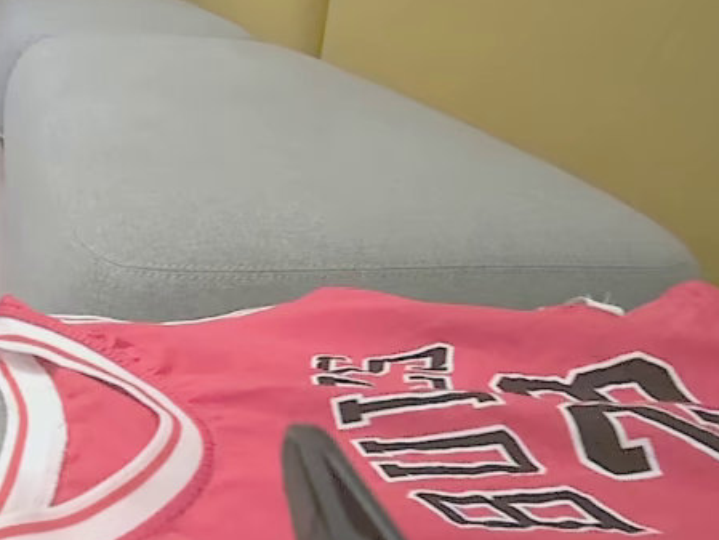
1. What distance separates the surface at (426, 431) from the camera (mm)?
about 306 mm
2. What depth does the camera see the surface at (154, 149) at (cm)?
about 73.0 cm
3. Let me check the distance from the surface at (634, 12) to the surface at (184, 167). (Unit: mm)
about 516 mm
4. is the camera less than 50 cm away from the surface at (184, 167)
no
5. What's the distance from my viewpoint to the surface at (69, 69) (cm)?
about 107.8 cm
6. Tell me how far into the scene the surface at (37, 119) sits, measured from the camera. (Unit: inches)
about 36.1 in
